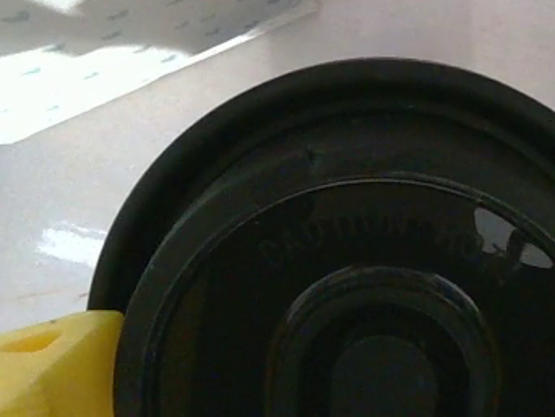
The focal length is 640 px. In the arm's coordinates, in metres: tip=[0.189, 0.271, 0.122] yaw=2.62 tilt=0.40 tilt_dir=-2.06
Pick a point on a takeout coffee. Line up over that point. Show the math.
Takeout coffee: at (380, 216)
Going straight down, the gripper lands at: (382, 346)
Offset right in the picture ≈ -0.001 m
Offset up in the picture ≈ 0.021 m
Picture right, in the arm's axes = (cos(yaw), sin(yaw)) = (cos(2.62), sin(2.62)) = (-0.867, 0.498)
Picture up, in the arm's axes = (-sin(yaw), cos(yaw)) = (-0.498, -0.867)
Move = offset right × picture right + offset up × picture up = -0.001 × (-0.867, 0.498) + 0.021 × (-0.498, -0.867) = (-0.010, -0.019) m
Target = tip + move = (0.189, 0.271) + (-0.010, -0.019) = (0.179, 0.252) m
Distance to move = √((-0.010)² + (-0.019)²) = 0.021 m
Already lined up (within 0.02 m)? 0.021 ≥ 0.02, so no
